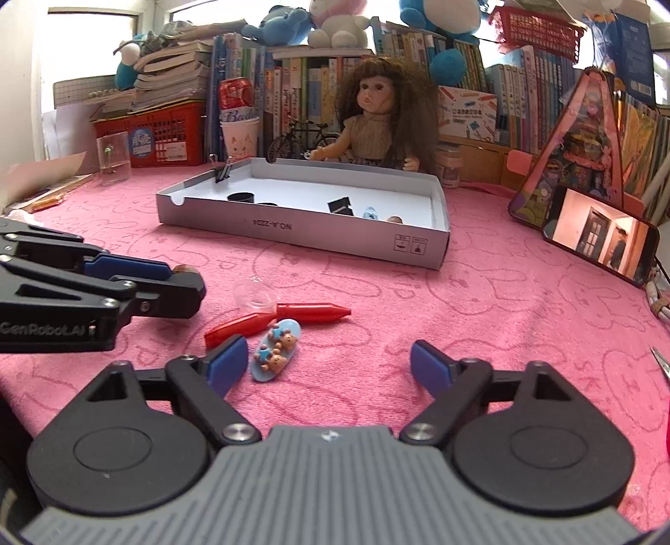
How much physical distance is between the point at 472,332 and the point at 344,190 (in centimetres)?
30.6

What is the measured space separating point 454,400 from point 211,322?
0.16 meters

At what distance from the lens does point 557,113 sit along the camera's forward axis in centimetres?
46.5

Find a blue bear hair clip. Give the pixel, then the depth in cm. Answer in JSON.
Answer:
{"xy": [275, 349], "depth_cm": 15.6}

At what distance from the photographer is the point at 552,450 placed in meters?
0.04

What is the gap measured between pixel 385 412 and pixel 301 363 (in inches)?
2.08

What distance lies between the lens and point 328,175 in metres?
0.47

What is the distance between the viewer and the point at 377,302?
0.21 meters

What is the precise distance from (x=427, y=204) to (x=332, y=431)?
39.5 centimetres

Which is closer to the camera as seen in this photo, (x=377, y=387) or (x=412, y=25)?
(x=377, y=387)

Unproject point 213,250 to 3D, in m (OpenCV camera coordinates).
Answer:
(-0.106, -0.015, 0.267)

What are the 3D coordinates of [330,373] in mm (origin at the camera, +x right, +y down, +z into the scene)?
(-1, 55, 157)

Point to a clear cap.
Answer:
(256,294)

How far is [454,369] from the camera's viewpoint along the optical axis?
0.329 ft

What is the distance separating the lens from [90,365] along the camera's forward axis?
13.8cm

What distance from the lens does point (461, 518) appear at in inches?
1.27

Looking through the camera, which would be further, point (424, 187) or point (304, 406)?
point (424, 187)

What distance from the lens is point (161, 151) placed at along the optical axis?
63.5 centimetres

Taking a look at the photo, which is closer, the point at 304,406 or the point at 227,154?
the point at 304,406

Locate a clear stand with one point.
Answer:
(113, 157)
